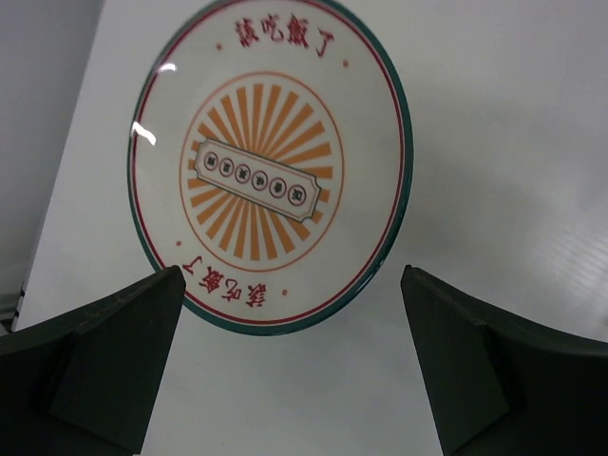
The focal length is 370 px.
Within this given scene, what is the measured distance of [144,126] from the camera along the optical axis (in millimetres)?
258

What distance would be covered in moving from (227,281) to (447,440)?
0.170m

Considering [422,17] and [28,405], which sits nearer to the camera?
[28,405]

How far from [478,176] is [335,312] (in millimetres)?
99

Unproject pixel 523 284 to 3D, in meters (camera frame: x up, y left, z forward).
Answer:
(-0.026, -0.101, 0.173)

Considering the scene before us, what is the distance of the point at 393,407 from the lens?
0.669 ft

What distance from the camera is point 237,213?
0.242m

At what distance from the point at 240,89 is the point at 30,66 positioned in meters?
0.234

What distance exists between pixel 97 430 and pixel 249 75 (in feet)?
0.660

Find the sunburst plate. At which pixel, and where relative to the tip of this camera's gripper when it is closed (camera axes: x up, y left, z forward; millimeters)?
[271,161], offset (59, 16, 79)

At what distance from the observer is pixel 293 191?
22.3 cm

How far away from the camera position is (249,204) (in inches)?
9.35

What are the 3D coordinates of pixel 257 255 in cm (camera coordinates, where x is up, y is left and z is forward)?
(-1.7, 3.2, 23.6)

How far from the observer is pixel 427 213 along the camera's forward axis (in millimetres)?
192

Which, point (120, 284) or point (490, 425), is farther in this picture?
point (120, 284)

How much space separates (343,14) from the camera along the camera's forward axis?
18.3 cm

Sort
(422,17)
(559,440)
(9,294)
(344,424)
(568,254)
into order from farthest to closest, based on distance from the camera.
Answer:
(9,294)
(344,424)
(422,17)
(568,254)
(559,440)

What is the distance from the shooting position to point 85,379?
0.270ft
